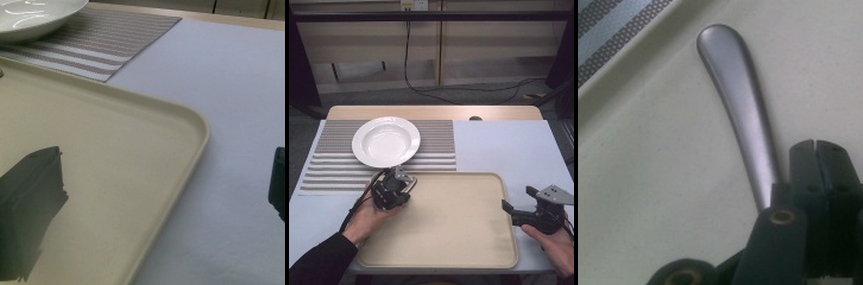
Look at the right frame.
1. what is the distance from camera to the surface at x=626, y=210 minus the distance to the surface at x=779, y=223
2 inches.
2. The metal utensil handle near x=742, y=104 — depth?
5 inches.
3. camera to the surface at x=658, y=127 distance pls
5 inches.
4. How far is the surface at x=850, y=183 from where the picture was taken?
3 inches.
